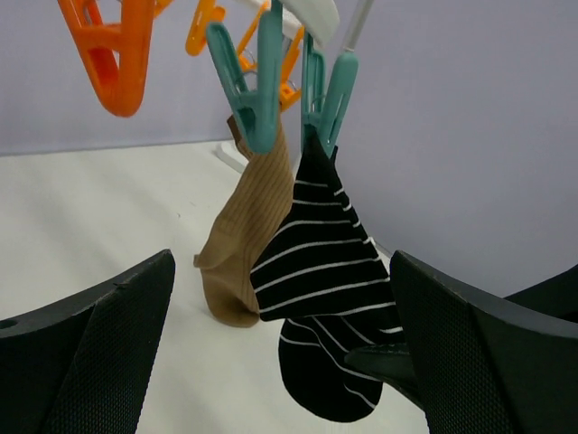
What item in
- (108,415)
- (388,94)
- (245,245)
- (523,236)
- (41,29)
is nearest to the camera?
(108,415)

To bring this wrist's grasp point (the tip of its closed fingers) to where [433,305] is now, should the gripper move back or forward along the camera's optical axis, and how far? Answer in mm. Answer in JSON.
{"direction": "back", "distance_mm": 41}

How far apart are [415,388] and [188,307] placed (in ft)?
0.942

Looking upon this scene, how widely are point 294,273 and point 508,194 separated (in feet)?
1.880

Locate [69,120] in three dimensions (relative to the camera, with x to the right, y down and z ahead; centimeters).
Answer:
(-34.9, -15.6, 55.7)

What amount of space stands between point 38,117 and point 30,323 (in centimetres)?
57.4

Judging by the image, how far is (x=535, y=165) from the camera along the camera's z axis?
1.898 feet

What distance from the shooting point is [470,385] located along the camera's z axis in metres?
0.087

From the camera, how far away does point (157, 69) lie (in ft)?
2.033

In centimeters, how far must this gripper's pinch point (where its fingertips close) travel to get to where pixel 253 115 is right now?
6.8

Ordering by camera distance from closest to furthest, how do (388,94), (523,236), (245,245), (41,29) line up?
1. (245,245)
2. (41,29)
3. (523,236)
4. (388,94)

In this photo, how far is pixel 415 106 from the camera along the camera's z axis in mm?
670

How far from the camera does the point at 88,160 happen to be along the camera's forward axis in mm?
555

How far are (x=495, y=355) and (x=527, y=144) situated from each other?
0.629m

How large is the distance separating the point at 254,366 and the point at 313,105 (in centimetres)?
28.6

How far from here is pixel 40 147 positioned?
21.44 inches

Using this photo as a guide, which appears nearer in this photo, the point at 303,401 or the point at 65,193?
the point at 303,401

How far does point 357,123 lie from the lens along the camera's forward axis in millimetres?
748

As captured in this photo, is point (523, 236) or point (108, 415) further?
point (523, 236)

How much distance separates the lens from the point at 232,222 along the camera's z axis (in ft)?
1.025

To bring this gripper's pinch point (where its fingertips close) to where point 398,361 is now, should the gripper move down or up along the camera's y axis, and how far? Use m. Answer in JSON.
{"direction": "down", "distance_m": 0.048}

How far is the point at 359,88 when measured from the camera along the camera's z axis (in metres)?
0.727

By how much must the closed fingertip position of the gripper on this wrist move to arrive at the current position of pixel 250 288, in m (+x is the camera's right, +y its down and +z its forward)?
(-0.037, 0.053, 0.211)

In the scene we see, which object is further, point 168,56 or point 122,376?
point 168,56

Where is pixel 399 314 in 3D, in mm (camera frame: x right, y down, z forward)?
(44, 38, 140)

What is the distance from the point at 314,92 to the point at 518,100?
1.776 feet

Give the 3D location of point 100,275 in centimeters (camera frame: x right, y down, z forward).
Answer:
(-21.0, 6.3, 39.1)
